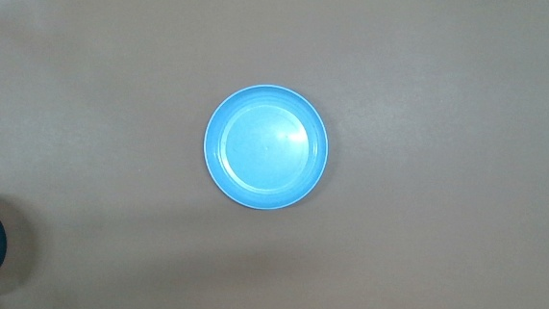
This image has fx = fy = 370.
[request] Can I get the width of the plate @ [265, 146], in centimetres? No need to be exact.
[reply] 20 cm
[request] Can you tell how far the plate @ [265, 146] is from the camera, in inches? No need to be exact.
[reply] 24 in
